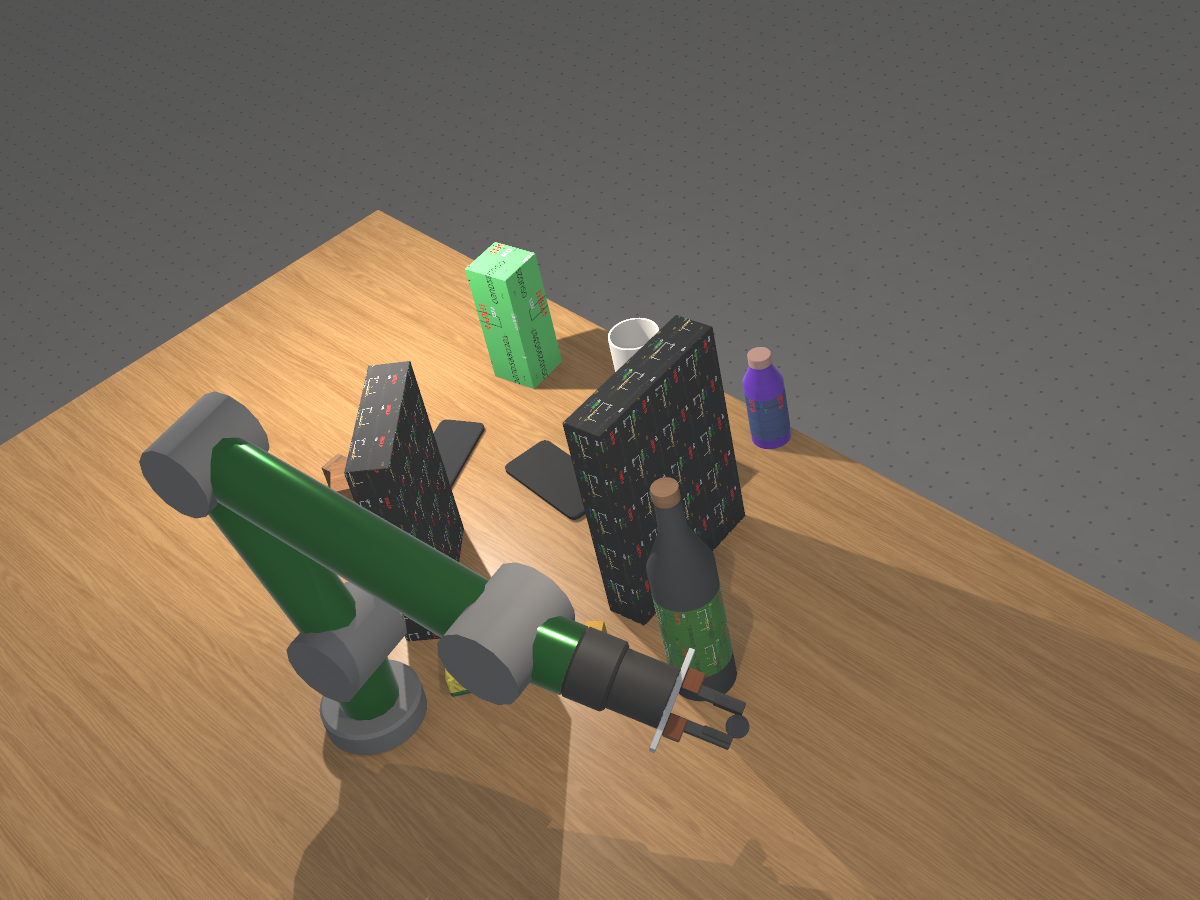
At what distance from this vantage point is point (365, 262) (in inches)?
110.62

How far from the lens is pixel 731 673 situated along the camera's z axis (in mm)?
2001

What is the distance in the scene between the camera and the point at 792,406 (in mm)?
3306

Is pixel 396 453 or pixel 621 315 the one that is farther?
pixel 621 315

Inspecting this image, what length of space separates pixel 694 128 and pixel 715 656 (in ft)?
7.77

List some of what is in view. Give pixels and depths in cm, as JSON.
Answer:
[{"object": "box", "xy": [402, 466], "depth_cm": 202.4}]

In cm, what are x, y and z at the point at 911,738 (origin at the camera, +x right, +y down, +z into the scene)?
(33.9, 31.4, 191.1)

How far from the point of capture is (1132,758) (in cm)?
184.0

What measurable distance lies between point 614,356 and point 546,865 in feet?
2.55

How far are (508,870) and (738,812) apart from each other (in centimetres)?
25.4

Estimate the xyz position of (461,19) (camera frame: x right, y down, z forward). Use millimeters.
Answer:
(-375, -1166, 4747)

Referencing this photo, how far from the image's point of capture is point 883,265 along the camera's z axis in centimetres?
358.4

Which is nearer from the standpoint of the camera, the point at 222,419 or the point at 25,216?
the point at 222,419

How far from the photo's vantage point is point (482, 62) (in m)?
4.54

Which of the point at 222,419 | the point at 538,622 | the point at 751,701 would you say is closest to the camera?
the point at 538,622

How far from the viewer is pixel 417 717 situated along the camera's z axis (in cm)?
203.8

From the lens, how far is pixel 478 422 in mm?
2441

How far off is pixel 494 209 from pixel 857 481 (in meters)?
1.96
